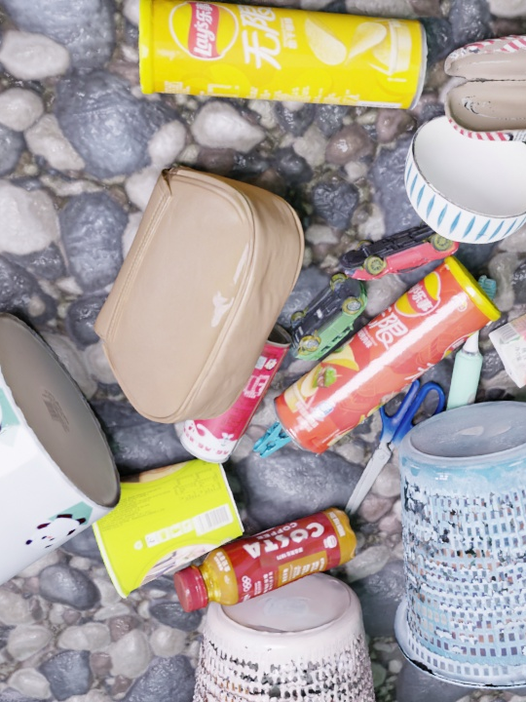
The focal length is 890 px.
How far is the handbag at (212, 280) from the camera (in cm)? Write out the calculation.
Edge pixels: (247, 183), (145, 417)
Actual size ≈ 20.9 cm
Apparent size = √((247 - 145)² + (417 - 183)²) = 255 px
Distance from the camera = focal length × actual size / apparent size = 890 × 20.9 / 255 = 72.9 cm
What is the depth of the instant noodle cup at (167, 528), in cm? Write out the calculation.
Edge pixels: (99, 551), (229, 486)
Actual size ≈ 13.6 cm
Apparent size = √((229 - 99)² + (551 - 486)²) = 145 px
Distance from the camera = focal length × actual size / apparent size = 890 × 13.6 / 145 = 83.5 cm
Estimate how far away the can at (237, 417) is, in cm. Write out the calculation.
Edge pixels: (182, 446), (291, 338)
Actual size ≈ 13.9 cm
Apparent size = √((291 - 182)² + (446 - 338)²) = 153 px
Distance from the camera = focal length × actual size / apparent size = 890 × 13.9 / 153 = 80.9 cm
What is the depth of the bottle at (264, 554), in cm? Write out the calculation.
Edge pixels: (176, 594), (351, 528)
Actual size ≈ 18.2 cm
Apparent size = √((351 - 176)² + (594 - 528)²) = 187 px
Distance from the camera = focal length × actual size / apparent size = 890 × 18.2 / 187 = 86.6 cm
